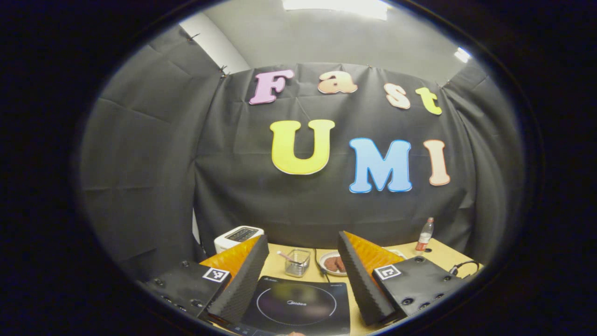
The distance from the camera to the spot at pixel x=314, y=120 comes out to 79cm.
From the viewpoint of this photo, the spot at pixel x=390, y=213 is 65cm away.
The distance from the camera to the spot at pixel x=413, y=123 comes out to 71cm.
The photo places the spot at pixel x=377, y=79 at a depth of 80cm.
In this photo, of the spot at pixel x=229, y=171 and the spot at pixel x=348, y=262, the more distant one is the spot at pixel x=229, y=171.
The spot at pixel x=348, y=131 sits 76cm from the camera.
